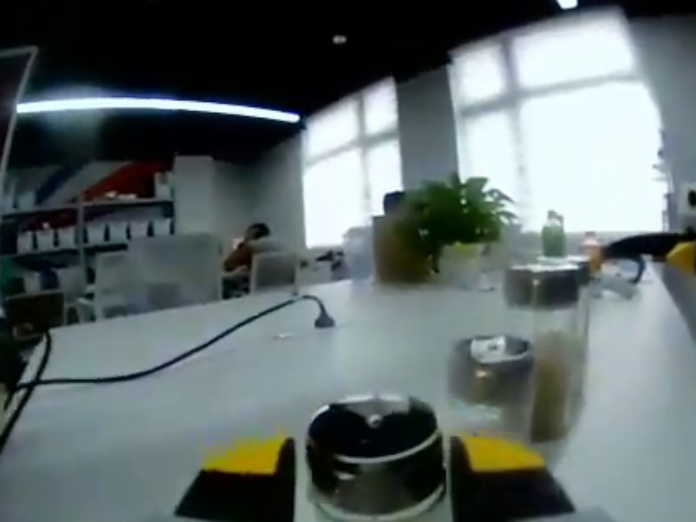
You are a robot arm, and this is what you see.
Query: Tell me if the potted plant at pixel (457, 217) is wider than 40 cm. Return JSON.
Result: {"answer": false}
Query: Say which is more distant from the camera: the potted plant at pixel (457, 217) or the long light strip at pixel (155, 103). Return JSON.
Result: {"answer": "long light strip"}
